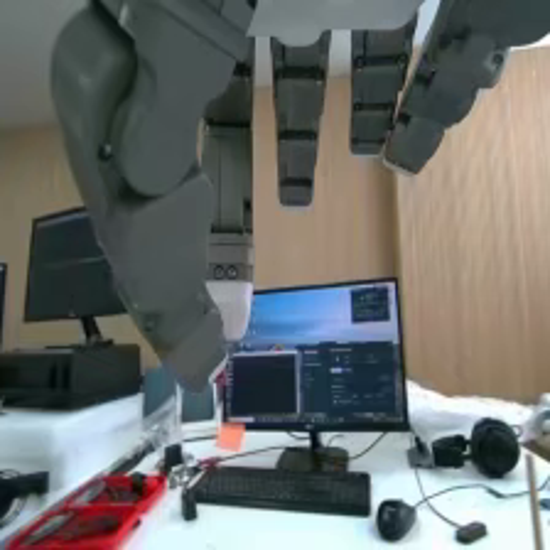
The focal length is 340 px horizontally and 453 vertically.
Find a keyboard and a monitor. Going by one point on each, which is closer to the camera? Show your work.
Keyboard: pixel (340, 494), depth ≈ 77.0 cm
Monitor: pixel (313, 359), depth ≈ 100.8 cm
Comparison: 77.0 < 100.8
Closer to the camera: keyboard
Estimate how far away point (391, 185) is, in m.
2.713
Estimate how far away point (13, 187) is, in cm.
319.8
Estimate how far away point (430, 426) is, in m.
0.969
